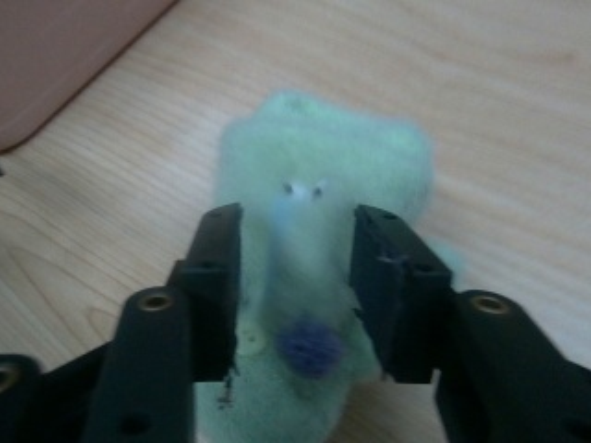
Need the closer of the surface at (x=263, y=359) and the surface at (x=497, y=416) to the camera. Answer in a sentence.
When the surface at (x=263, y=359) and the surface at (x=497, y=416) are compared by distance to the camera, the closer is the surface at (x=497, y=416).
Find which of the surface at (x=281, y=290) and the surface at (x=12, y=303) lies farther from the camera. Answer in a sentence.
Checking the surface at (x=281, y=290) against the surface at (x=12, y=303), the farther from the camera turns out to be the surface at (x=12, y=303).
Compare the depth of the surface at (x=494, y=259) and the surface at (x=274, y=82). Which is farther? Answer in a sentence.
Of the surface at (x=494, y=259) and the surface at (x=274, y=82), the one sitting further away is the surface at (x=274, y=82).
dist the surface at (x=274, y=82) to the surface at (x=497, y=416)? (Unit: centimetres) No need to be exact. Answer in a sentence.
The vector from the surface at (x=274, y=82) to the surface at (x=497, y=416) has a length of 18cm.
